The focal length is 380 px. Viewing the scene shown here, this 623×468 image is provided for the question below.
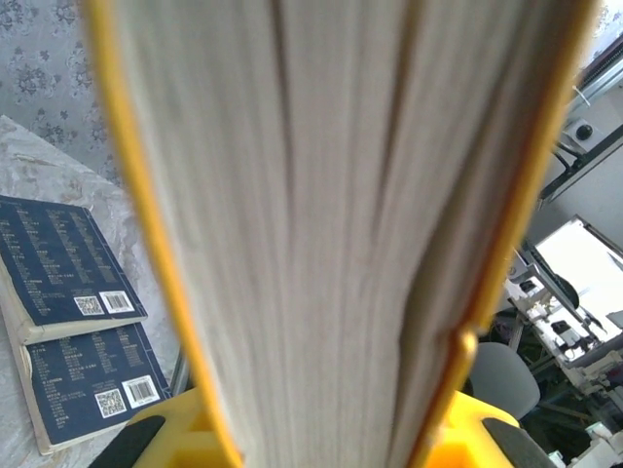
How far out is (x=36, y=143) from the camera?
54.1 centimetres

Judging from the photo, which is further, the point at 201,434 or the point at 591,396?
the point at 591,396

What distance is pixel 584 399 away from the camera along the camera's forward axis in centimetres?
266.1

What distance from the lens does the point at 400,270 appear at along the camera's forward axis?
5.0cm

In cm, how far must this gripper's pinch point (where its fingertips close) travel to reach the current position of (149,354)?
40.7

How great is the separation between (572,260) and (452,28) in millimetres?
3856

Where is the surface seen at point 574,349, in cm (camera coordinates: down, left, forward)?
(96.3, -217.0, 317.0)

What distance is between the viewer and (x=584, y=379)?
2627mm

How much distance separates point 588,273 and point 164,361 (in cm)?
368.3

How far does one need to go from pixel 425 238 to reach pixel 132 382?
17.17 inches

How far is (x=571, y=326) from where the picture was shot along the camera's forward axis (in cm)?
331.1

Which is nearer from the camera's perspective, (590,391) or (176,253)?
(176,253)

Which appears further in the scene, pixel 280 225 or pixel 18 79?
pixel 18 79

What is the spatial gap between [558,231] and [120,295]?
363.9 centimetres

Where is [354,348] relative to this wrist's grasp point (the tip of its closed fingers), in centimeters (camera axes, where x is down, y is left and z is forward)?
(-2.0, -0.4, -4.1)

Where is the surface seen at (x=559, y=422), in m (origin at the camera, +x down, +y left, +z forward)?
(1.446, -1.871, 2.908)

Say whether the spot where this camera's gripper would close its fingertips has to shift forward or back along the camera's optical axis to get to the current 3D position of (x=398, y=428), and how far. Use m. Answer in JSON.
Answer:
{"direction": "back", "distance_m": 0.039}

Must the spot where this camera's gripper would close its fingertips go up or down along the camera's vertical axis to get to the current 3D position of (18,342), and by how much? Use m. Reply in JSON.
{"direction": "down", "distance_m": 0.064}

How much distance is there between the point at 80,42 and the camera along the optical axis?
1.791 ft

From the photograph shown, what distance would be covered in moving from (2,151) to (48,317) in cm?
27.6

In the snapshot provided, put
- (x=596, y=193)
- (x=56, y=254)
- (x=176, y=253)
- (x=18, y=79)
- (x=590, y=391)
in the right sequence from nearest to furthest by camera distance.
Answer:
(x=176, y=253), (x=56, y=254), (x=18, y=79), (x=590, y=391), (x=596, y=193)

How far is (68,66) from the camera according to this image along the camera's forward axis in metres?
0.559

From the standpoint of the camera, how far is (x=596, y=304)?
3174 millimetres

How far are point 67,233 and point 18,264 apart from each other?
84mm

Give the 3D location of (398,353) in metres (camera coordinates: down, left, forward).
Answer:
(0.016, -0.011, 0.052)

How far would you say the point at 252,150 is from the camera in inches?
1.74

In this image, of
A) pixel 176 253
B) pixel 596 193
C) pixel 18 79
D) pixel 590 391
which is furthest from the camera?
pixel 596 193
